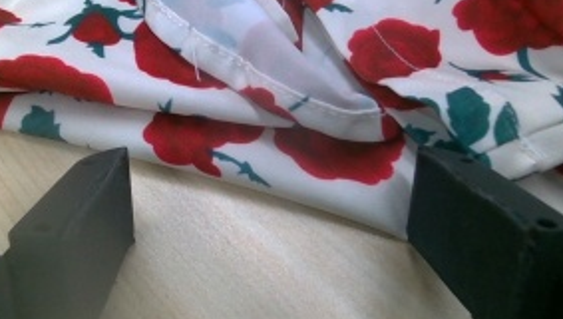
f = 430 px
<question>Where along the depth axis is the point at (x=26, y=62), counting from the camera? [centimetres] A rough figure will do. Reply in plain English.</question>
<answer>From the lens, the point at (x=26, y=62) is about 10 centimeters away.</answer>
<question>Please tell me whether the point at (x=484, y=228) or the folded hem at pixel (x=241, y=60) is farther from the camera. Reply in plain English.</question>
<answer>Checking the point at (x=484, y=228) against the folded hem at pixel (x=241, y=60), the farther from the camera turns out to be the folded hem at pixel (x=241, y=60).</answer>
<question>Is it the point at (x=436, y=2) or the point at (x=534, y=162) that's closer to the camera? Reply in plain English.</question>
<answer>Between the point at (x=436, y=2) and the point at (x=534, y=162), the one that comes first in depth is the point at (x=534, y=162).</answer>
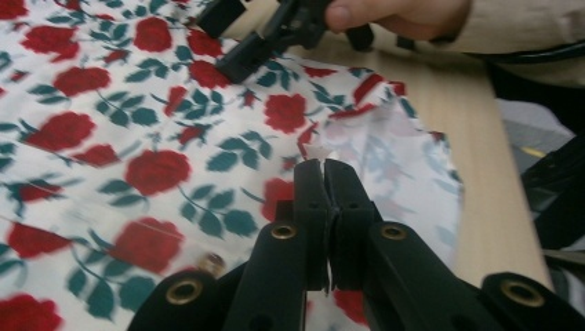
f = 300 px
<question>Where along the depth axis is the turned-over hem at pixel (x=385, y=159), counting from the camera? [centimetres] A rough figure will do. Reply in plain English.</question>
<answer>From the lens, the turned-over hem at pixel (x=385, y=159) is about 20 centimeters away.</answer>
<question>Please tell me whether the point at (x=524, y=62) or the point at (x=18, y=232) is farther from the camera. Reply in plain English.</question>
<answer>Checking the point at (x=524, y=62) against the point at (x=18, y=232), the farther from the camera turns out to be the point at (x=524, y=62).</answer>
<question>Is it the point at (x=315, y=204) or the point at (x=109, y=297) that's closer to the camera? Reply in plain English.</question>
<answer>Between the point at (x=315, y=204) and the point at (x=109, y=297), the one that comes first in depth is the point at (x=315, y=204).</answer>
